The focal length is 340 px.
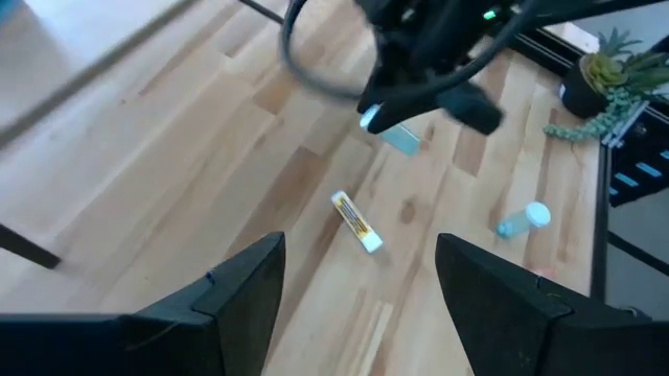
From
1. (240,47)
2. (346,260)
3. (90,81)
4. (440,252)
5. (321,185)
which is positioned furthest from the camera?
(240,47)

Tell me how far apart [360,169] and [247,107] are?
15.7cm

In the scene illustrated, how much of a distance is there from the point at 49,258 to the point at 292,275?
0.21m

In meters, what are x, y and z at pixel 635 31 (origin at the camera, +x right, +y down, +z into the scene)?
(0.465, -0.248, 0.523)

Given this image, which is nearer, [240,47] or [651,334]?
[651,334]

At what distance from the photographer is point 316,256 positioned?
0.35 m

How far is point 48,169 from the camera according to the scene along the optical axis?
0.32m

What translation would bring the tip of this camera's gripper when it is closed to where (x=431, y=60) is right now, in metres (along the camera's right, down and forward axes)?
(0.061, -0.118, 0.144)

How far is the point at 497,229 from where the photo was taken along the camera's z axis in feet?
1.40

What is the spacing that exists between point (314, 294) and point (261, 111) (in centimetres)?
22.5

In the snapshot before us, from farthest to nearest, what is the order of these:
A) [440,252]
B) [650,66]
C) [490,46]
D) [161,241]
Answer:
[650,66]
[161,241]
[490,46]
[440,252]

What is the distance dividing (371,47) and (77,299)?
18.49 inches

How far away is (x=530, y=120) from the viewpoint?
0.53m

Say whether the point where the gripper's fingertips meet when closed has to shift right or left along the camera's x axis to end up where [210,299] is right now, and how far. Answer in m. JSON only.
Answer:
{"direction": "left", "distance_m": 0.034}

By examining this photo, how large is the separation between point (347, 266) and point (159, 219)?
0.639ft

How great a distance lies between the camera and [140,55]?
40.2cm

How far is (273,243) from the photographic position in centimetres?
9.5

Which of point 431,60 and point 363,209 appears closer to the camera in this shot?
point 431,60

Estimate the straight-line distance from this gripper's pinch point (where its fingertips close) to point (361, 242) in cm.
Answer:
26.2

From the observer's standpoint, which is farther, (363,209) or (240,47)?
(240,47)

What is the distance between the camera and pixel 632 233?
5.373ft

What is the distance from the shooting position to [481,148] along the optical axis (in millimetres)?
477

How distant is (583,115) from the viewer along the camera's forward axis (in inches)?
21.69

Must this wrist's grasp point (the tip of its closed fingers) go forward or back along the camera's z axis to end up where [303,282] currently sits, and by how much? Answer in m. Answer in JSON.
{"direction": "forward", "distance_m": 0.231}

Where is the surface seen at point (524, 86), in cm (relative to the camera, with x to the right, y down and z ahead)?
(31.3, -17.5, 56.0)

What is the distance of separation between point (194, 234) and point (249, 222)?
5.4cm

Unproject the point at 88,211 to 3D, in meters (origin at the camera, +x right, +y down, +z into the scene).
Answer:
(-0.236, 0.020, 0.318)
